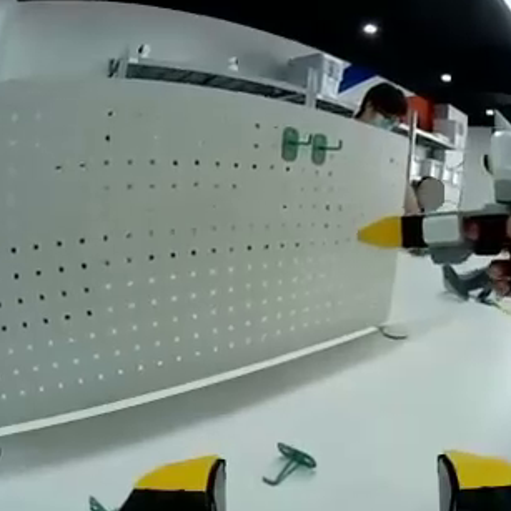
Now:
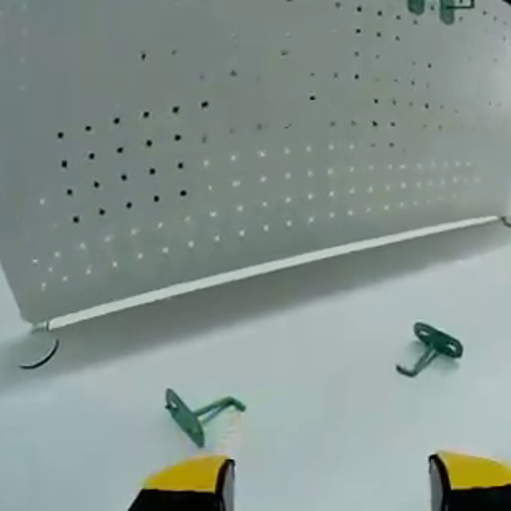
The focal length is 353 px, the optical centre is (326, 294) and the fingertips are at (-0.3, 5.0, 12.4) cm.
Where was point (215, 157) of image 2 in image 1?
[118, 282]
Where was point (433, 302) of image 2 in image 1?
[302, 422]
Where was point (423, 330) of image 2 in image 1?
[284, 448]
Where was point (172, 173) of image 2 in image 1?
[81, 294]
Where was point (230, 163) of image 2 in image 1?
[131, 288]
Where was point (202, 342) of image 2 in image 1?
[115, 457]
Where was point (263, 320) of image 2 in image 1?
[162, 439]
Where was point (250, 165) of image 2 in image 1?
[148, 291]
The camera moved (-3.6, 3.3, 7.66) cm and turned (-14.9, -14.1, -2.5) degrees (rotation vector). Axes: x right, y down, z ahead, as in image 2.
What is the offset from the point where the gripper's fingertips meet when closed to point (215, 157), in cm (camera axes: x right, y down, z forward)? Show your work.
In image 1: (118, 282)
Lens distortion: too large to triangulate
Depth ≈ 28.9 cm
Right of the camera ≈ -10.0 cm
Down from the camera ≈ -12.3 cm
From the fingertips = (right, down, depth) - fingertips = (-10.0, -12.3, 28.9) - (-0.3, 5.0, 12.4) = (-9.7, -17.3, 16.5) cm
Between the fingers? no
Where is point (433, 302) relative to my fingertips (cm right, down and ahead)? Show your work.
In image 1: (302, 422)
Lens distortion: too large to triangulate
Depth ≈ 33.4 cm
Right of the camera ≈ 10.5 cm
Down from the camera ≈ 0.7 cm
From the fingertips = (right, down, depth) - fingertips = (10.5, 0.7, 33.4) - (-0.3, 5.0, 12.4) = (10.8, -4.3, 21.0) cm
Between the fingers? no
